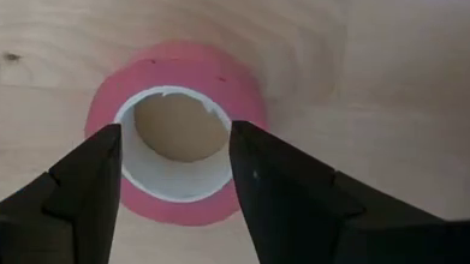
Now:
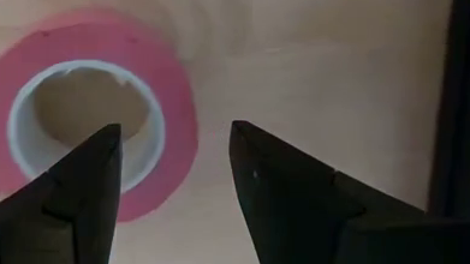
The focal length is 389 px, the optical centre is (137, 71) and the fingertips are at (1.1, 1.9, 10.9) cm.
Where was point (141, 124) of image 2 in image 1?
[218, 150]
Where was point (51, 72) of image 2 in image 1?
[152, 92]
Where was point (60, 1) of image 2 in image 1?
[171, 33]
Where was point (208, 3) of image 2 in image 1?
[302, 53]
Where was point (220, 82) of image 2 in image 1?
[302, 125]
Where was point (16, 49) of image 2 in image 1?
[128, 69]
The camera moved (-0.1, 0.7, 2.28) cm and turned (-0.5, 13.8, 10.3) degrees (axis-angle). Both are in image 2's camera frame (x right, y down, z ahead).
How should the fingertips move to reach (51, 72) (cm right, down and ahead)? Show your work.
In image 1: (152, 92)
Lens distortion: small
With the camera's turn undone = (152, 92) rotated by (0.5, -13.8, -10.3) degrees = (61, 94)
Disparity in y = 94 − 72 = 22 px
Pixels from centre = 94 − 71 = 23 px
Depth = (focal length × move down − pixels from centre × move ahead) ÷ disparity = (389 × 0.7 − 23 × 2.28) ÷ 22 = (272.3 − 52.44) ÷ 22 = 219.86 ÷ 22 = 10.0 cm
Right of the camera = (x − centre x) × depth ÷ focal length = (51 − 137) × 10.0 ÷ 389 = -2.2 cm
Down from the camera = (y − centre y) × depth ÷ focal length = (72 − 71) × 10.0 ÷ 389 = 0.0 cm
Offset = (right, down, depth) − fingertips = (-2.2, 0.0, 10.0) − (1.1, 1.9, 10.9) = (-3.3, -1.9, -0.9) cm
Between the fingers? no
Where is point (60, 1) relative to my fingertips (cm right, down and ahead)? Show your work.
In image 1: (171, 33)
Lens distortion: small
With the camera's turn undone = (171, 33) rotated by (0.5, -13.8, -10.3) degrees = (69, 32)
Disparity in y = 32 − 1 = 31 px
Pixels from centre = 32 − 71 = -39 px
Depth = (focal length × move down − pixels from centre × move ahead) ÷ disparity = (389 × 0.7 − (-39) × 2.28) ÷ 31 = (272.3 − (-88.92)) ÷ 31 = 361.22 ÷ 31 = 11.7 cm
Right of the camera = (x − centre x) × depth ÷ focal length = (60 − 137) × 11.7 ÷ 389 = -2.3 cm
Down from the camera = (y − centre y) × depth ÷ focal length = (1 − 71) × 11.7 ÷ 389 = -2.1 cm
Offset = (right, down, depth) − fingertips = (-2.3, -2.1, 11.7) − (1.1, 1.9, 10.9) = (-3.4, -4.0, 0.8) cm
Between the fingers? no
